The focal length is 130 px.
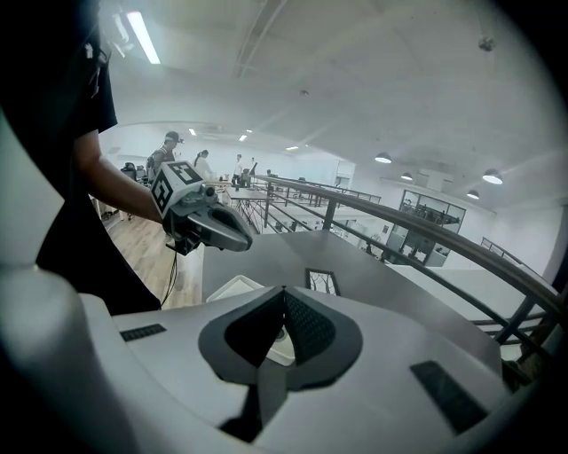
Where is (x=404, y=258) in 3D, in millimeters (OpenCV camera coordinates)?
(695, 203, 622)

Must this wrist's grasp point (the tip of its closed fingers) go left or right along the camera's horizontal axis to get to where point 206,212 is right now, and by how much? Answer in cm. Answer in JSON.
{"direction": "left", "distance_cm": 13.4}

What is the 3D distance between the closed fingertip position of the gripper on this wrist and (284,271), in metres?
0.413

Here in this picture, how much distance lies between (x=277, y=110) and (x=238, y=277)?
4.651 meters

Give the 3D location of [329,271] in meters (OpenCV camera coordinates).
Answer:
(0.178, 0.193, 0.509)

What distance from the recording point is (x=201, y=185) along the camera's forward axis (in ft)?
0.728

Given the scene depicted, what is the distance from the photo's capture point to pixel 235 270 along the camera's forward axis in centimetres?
45.9

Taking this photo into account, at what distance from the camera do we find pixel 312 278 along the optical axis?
46.4 cm

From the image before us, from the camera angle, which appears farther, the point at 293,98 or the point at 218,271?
the point at 293,98

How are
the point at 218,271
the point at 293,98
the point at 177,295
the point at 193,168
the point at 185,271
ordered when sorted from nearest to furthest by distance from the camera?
the point at 193,168
the point at 218,271
the point at 177,295
the point at 185,271
the point at 293,98

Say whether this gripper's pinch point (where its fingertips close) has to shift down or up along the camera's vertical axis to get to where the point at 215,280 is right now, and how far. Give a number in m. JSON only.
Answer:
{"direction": "down", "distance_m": 0.134}

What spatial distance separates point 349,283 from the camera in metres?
0.471

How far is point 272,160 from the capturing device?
7.066 metres

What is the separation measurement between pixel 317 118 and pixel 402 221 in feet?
14.267

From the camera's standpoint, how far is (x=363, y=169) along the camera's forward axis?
5.639 m

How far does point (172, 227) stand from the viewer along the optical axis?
0.599 feet

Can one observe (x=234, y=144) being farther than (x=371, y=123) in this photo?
Yes

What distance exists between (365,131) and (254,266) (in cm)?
521.0

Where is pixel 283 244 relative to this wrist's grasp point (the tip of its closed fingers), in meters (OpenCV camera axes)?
(-0.002, 0.054, 0.590)

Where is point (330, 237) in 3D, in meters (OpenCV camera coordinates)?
(0.302, 0.089, 0.869)

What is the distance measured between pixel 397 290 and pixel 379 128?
16.182 ft

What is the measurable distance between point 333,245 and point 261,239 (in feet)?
1.375

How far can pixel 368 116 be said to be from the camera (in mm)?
2896

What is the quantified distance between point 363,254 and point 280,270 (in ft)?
1.631

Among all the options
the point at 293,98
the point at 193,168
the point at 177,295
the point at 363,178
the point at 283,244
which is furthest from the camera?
the point at 363,178

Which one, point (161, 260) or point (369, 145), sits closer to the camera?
point (161, 260)

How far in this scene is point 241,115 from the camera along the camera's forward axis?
356.9 centimetres
